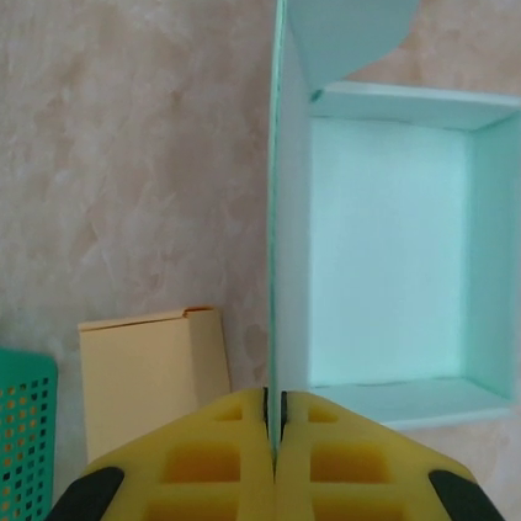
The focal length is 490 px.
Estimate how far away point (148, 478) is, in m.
0.061
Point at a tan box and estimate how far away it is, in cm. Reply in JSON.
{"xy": [153, 367], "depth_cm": 33.7}
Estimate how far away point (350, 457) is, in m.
0.071
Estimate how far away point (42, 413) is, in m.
0.403
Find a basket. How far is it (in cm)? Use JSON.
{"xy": [5, 456], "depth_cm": 35.8}
